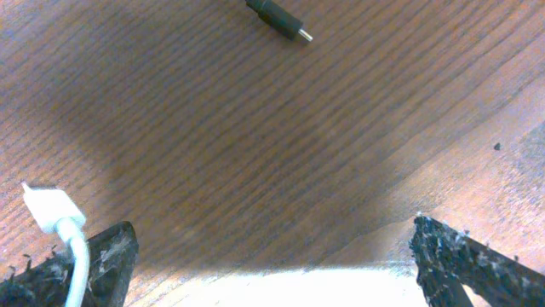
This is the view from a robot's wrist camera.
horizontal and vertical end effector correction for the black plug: Right by 0.1 centimetres, up by 7.6 centimetres.
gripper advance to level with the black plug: 5.9 centimetres.
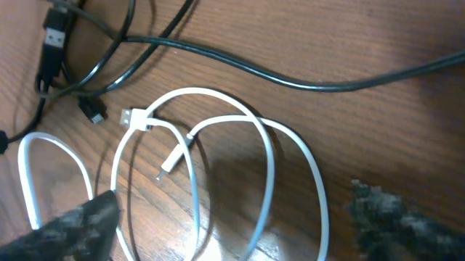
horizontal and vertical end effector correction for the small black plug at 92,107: Left by 10.4 centimetres, up by 1.3 centimetres.
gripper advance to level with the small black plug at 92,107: 9.5 centimetres.
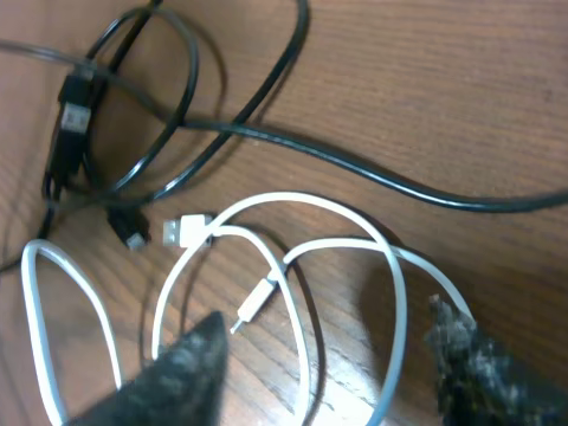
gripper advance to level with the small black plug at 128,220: 10.0 centimetres.
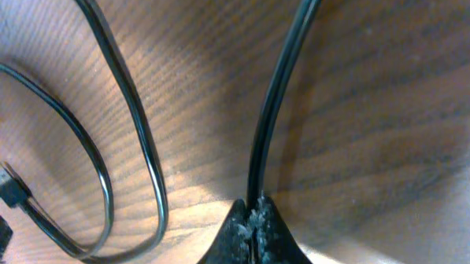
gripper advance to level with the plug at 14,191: 9.5 centimetres.
